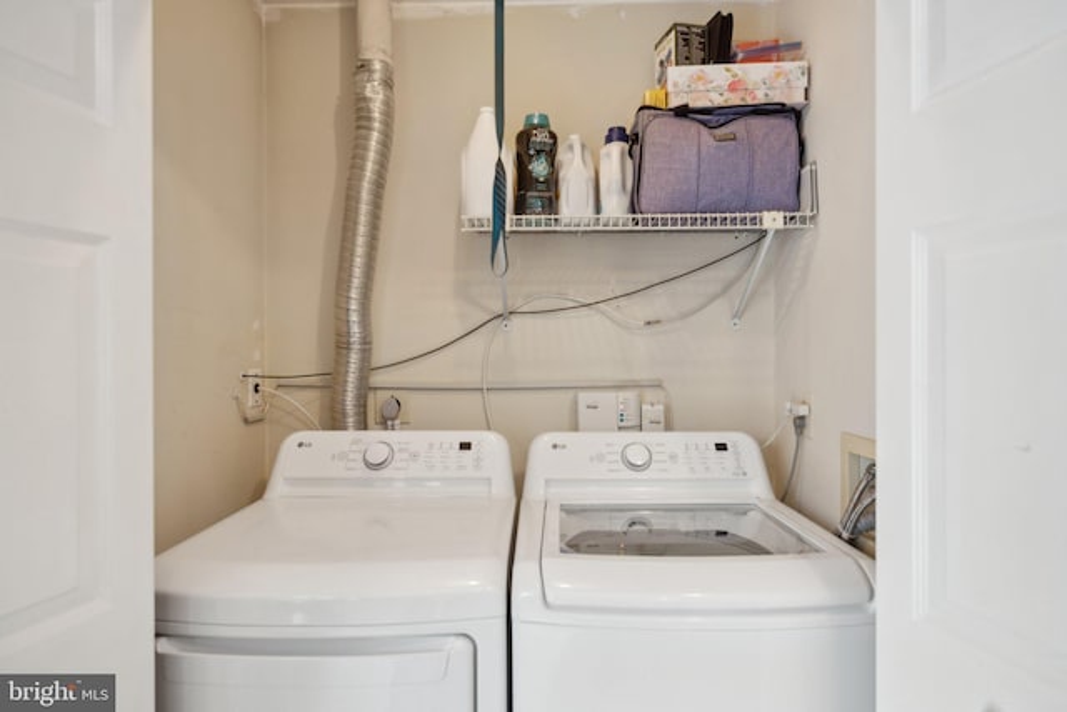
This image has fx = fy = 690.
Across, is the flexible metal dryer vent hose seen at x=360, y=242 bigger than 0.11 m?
no

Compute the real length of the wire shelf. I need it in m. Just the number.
0.9

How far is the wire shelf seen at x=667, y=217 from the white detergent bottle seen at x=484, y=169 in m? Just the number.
0.5

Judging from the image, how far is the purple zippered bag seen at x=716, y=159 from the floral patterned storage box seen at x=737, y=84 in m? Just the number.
0.2

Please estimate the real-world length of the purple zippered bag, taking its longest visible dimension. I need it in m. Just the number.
0.4

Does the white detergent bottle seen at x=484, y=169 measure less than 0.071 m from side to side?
no

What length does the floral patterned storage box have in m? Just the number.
0.3

